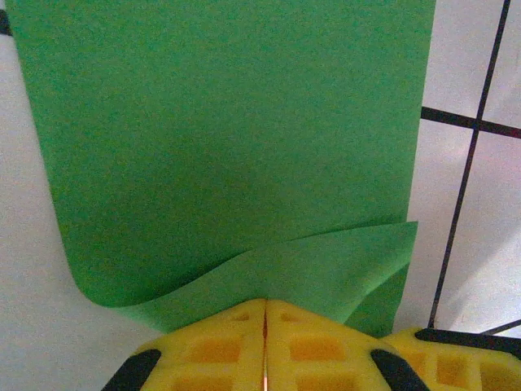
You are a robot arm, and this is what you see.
> how much distance between gripper fingers and the green paper at pixel (212,130)
Roughly is fine. Write numbers in words.
Five centimetres
